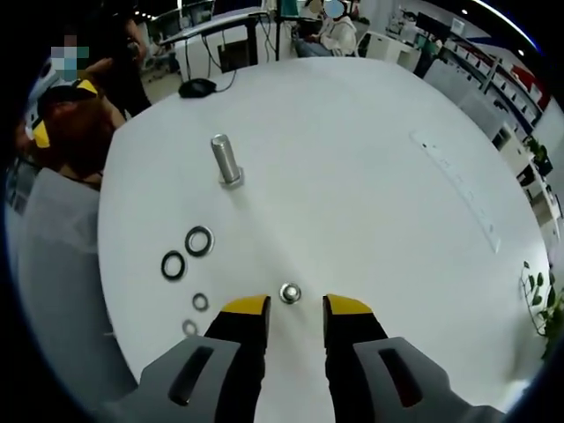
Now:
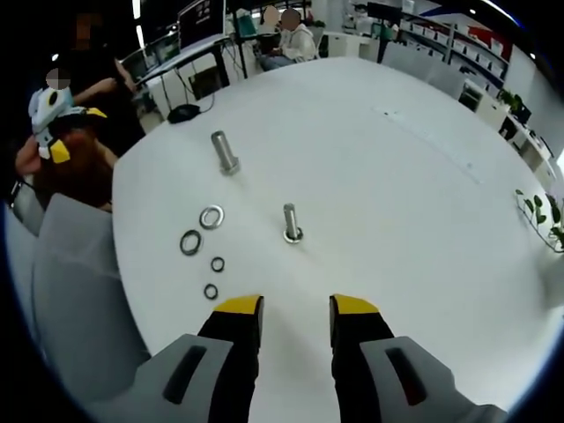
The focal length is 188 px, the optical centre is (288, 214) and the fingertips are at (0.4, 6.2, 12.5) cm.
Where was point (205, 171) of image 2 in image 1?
[203, 177]
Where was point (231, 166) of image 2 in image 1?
[232, 180]
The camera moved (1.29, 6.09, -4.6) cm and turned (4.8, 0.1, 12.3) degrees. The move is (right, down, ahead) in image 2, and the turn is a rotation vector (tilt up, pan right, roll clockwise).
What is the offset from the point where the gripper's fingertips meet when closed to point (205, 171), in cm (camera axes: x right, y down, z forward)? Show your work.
In image 1: (203, 177)
Lens distortion: small
Without the rotation = (203, 177) rotated by (-4.8, -0.1, -12.3) degrees = (199, 212)
Shift in y = 212 - 171 = 41 px
Pixels from centre = 212 - 214 = -2 px
Depth = (focal length · move down - pixels from centre · move ahead) / shift = (188 · 6.09 - (-2) · (-4.6)) / 41 = (1144.92 - 9.2) / 41 = 1135.72 / 41 = 27.7 cm
Right of the camera ≈ -13.4 cm
Down from the camera ≈ -7.0 cm
From the fingertips = (right, down, depth) - fingertips = (-13.4, -7.0, 27.7) - (0.4, 6.2, 12.5) = (-13.8, -13.2, 15.2) cm
Is that point where the fingertips would close? no
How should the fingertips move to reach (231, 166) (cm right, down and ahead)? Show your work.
In image 1: (232, 180)
Lens distortion: small
Without the rotation = (232, 180) rotated by (-4.8, -0.1, -12.3) degrees = (228, 209)
Shift in y = 209 - 166 = 43 px
Pixels from centre = 209 - 214 = -5 px
Depth = (focal length · move down - pixels from centre · move ahead) / shift = (188 · 6.09 - (-5) · (-4.6)) / 43 = (1144.92 - 23) / 43 = 1121.92 / 43 = 26.1 cm
Right of the camera ≈ -8.4 cm
Down from the camera ≈ -7.0 cm
From the fingertips = (right, down, depth) - fingertips = (-8.4, -7.0, 26.1) - (0.4, 6.2, 12.5) = (-8.8, -13.2, 13.6) cm
Is that point where the fingertips would close? no
